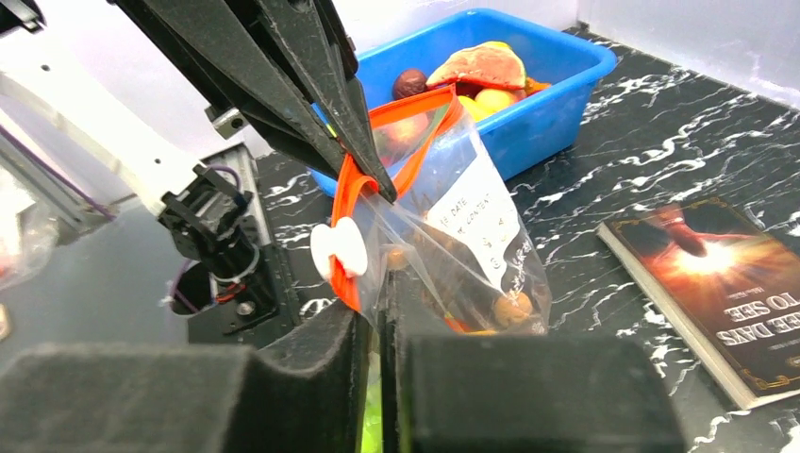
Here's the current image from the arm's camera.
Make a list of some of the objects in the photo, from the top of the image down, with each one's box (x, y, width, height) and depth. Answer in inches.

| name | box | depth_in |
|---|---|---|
| blue plastic bin | [357, 8, 259, 172] | 19.5 |
| watermelon slice | [426, 42, 99, 48] | 23.1 |
| dark red fruit | [392, 69, 35, 31] | 25.0 |
| yellow lemon | [475, 89, 43, 24] | 22.8 |
| yellow lemon | [458, 96, 35, 27] | 22.8 |
| brown paperback book | [598, 197, 202, 212] | 14.9 |

